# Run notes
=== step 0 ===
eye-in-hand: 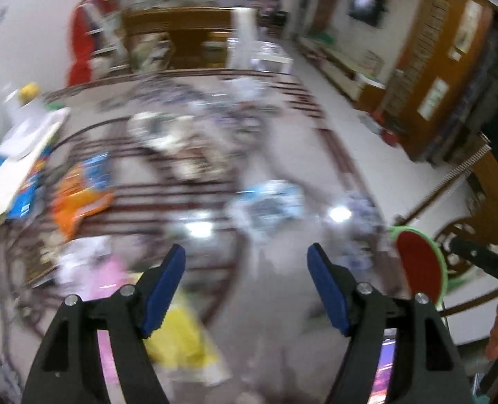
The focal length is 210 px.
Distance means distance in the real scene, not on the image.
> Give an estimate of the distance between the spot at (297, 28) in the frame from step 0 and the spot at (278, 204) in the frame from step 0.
512.7 centimetres.
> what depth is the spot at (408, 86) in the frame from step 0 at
156.7 centimetres.
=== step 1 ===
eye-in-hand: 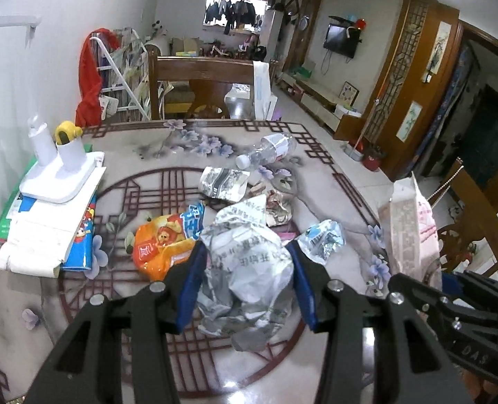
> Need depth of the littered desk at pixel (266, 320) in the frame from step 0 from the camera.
21.2 centimetres.
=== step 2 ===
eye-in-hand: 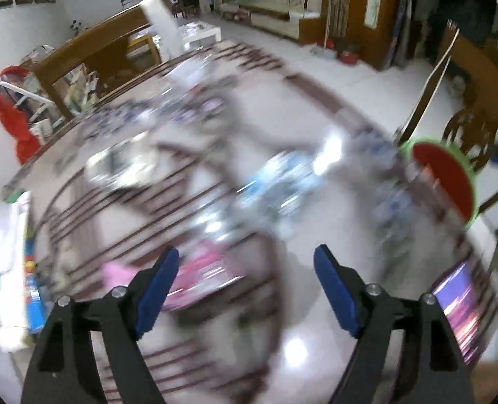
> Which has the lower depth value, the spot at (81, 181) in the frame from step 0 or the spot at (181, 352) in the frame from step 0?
The spot at (181, 352) in the frame from step 0.
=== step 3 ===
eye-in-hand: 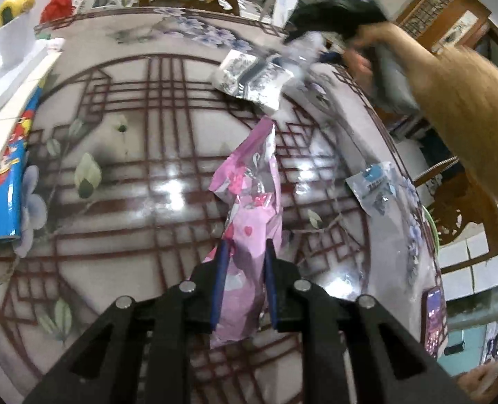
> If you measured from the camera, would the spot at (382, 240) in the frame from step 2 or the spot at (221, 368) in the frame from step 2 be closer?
The spot at (221, 368) in the frame from step 2.
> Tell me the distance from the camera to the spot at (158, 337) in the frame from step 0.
15.6 centimetres.
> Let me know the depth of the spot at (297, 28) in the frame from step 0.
348.9 centimetres.
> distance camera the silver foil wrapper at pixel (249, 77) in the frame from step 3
21.1 centimetres.
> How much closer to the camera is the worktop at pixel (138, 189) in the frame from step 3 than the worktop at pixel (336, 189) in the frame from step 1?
35.0 centimetres.
